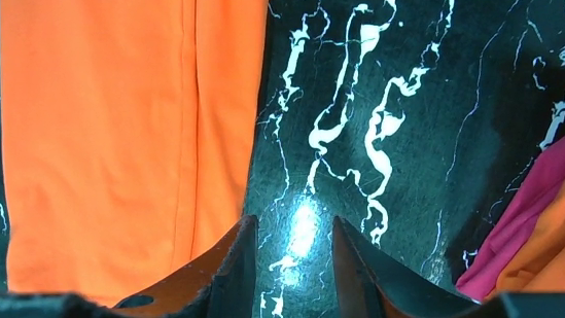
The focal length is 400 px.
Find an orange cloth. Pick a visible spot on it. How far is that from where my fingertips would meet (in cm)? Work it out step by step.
Where the fingertips would meet: at (292, 226), depth ≈ 14.9 cm
Orange cloth: at (134, 21), depth ≈ 27.6 cm
Forward = object depth − fingertip depth = 27.6 − 14.9 = 12.7 cm
Right of the fingertips ≈ -11.1 cm
Down from the fingertips ≈ -12.5 cm
Total distance = √(forward² + right² + down²) = √(12.7² + (-11.1)² + (-12.5)²) = 21.0 cm
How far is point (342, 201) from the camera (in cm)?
30.1
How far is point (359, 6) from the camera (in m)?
0.271
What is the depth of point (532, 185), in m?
0.285
